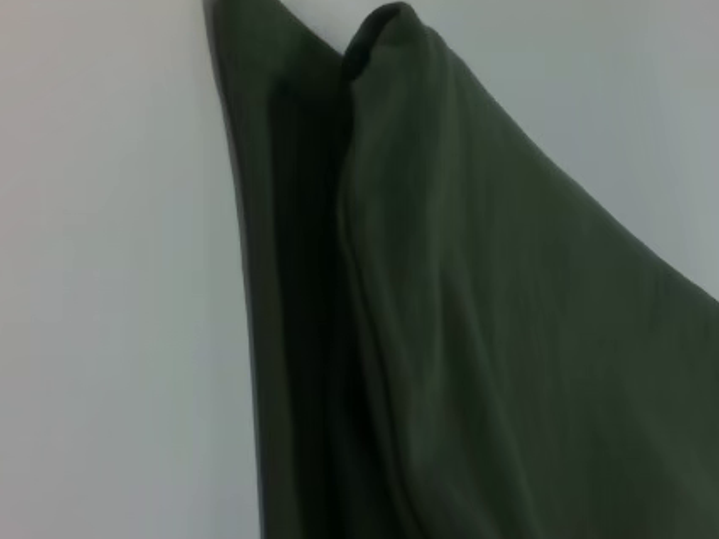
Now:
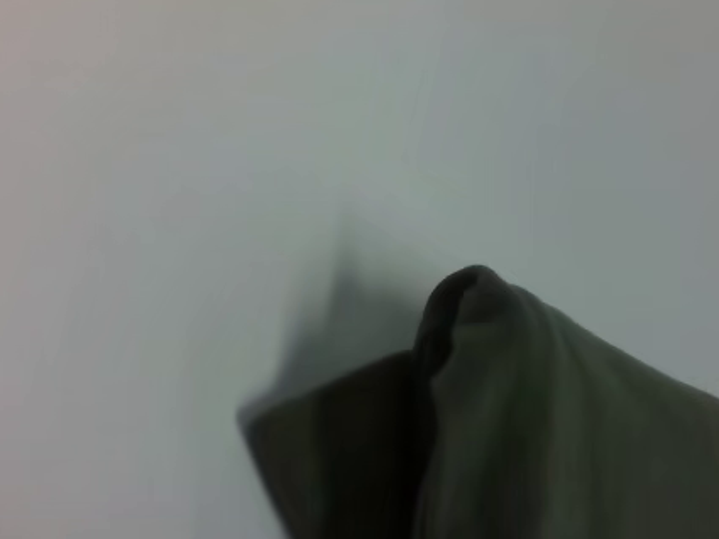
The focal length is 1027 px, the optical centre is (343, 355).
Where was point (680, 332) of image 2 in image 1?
[537, 137]
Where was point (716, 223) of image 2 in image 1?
[562, 59]
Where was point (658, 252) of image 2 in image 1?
[518, 69]
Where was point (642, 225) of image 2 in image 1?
[504, 44]
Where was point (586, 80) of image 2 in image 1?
out of view
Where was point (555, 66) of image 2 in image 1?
out of view
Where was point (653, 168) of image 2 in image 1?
[511, 1]
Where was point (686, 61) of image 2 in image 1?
out of view
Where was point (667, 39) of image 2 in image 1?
out of view
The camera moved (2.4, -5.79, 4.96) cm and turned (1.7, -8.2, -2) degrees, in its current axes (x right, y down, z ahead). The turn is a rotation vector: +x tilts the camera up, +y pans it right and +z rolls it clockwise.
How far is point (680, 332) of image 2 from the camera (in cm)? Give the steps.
Match in image 1: (537, 137)
Lens distortion: small
Corrected for the turn = (537, 137) rotated by (-1.7, 8.2, 2) degrees = (700, 171)
Parallax in y = 171 - 332 = -161 px
Pixels from centre = 171 - 355 = -184 px
Depth = (focal length · move down - pixels from centre · move ahead) / parallax = (1027 · (-5.79) - (-184) · 4.96) / (-161) = (-5946.33 - (-912.64)) / (-161) = -5033.69 / (-161) = 31.3 cm
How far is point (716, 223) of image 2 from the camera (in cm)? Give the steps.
Match in image 1: (562, 59)
Lens distortion: small
Corrected for the turn = (562, 59) rotated by (-1.7, 8.2, 2) degrees = (729, 91)
Parallax in y = 91 - 223 = -132 px
Pixels from centre = 91 - 355 = -264 px
Depth = (focal length · move down - pixels from centre · move ahead) / parallax = (1027 · (-5.79) - (-264) · 4.96) / (-132) = (-5946.33 - (-1309.44)) / (-132) = -4636.89 / (-132) = 35.1 cm
